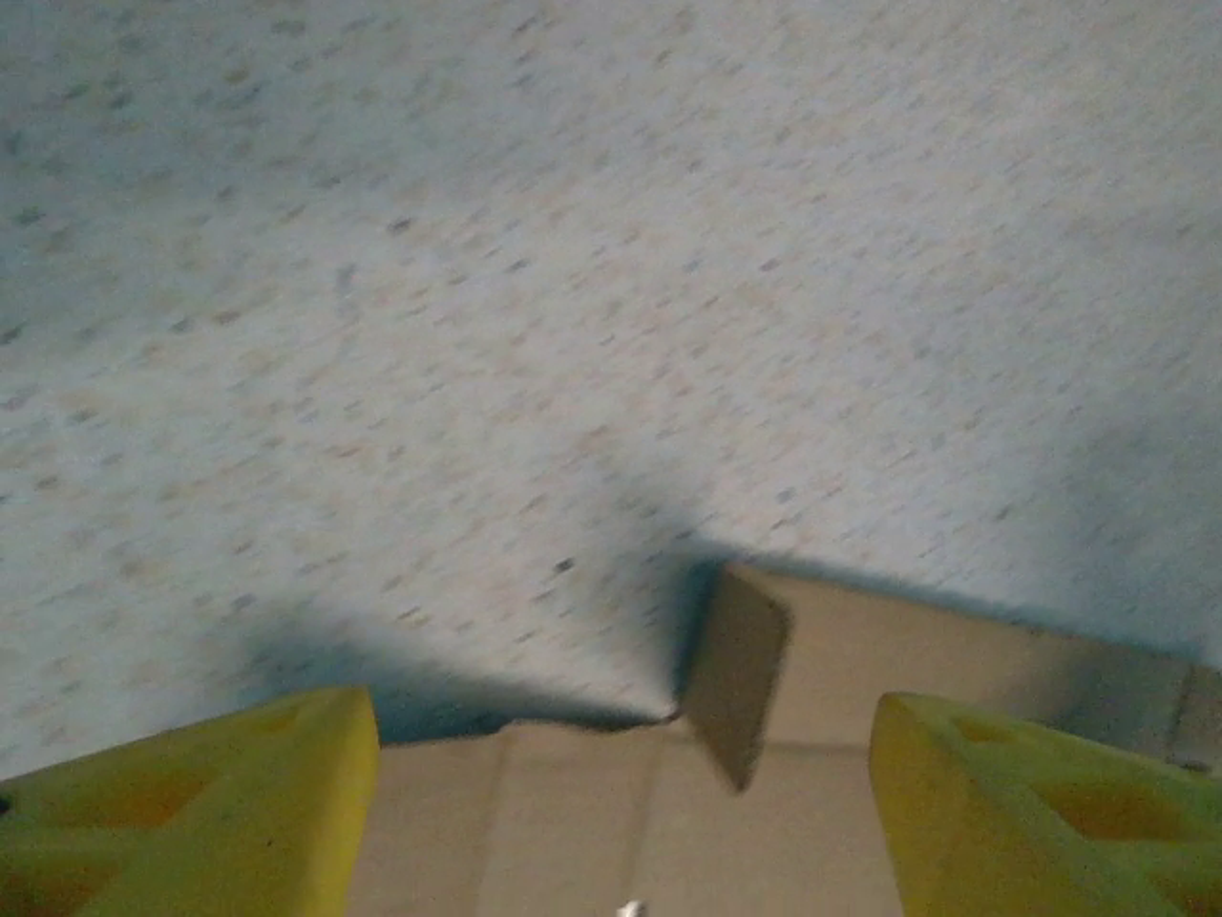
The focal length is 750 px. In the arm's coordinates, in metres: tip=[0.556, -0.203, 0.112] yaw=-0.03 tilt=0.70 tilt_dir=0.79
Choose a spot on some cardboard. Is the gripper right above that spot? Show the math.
Cardboard: at (728, 810)
Where the gripper would land: (421, 608)
Offset right in the image ≈ 0.092 m
Offset up in the image ≈ -0.068 m
Image right, in the arm's axes = (cos(yaw), sin(yaw)) = (cos(-0.03), sin(-0.03)) = (1.000, -0.030)
Image up, in the arm's axes = (-sin(yaw), cos(yaw)) = (0.030, 1.000)
Move = offset right × image right + offset up × image up = 0.092 × (1.000, -0.030) + (-0.068) × (0.030, 1.000) = (0.090, -0.071) m
Target = tip + move = (0.556, -0.203) + (0.090, -0.071) = (0.646, -0.274) m
Distance to move = √(0.090² + (-0.071)²) = 0.115 m
Lined up (within 0.02 m)? 0.115 ≥ 0.02, so no
